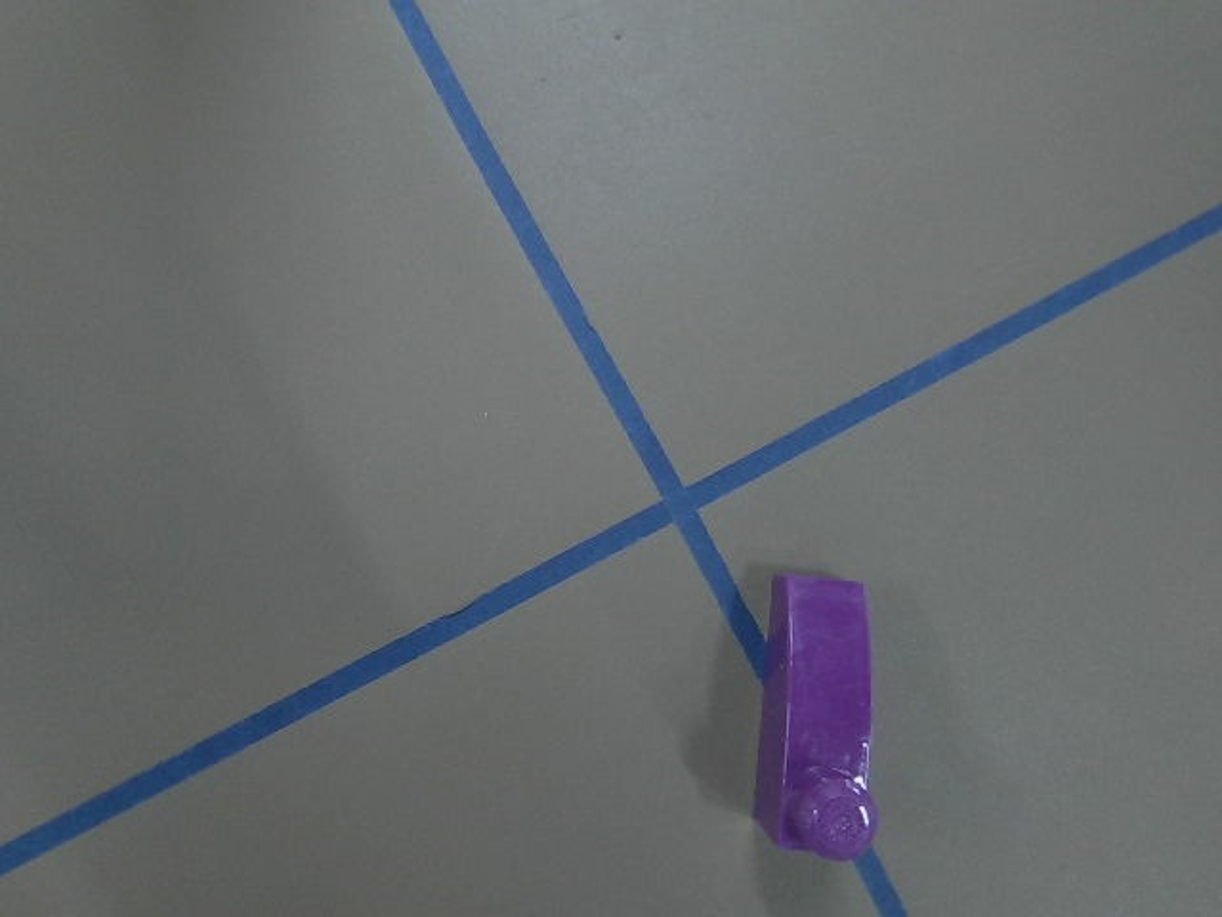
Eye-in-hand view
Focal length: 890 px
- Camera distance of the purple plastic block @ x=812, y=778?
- 30.3 cm
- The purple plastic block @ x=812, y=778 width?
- 4.0 cm
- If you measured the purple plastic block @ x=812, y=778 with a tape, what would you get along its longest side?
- 9.4 cm
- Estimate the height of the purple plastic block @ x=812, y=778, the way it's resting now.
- 5.4 cm
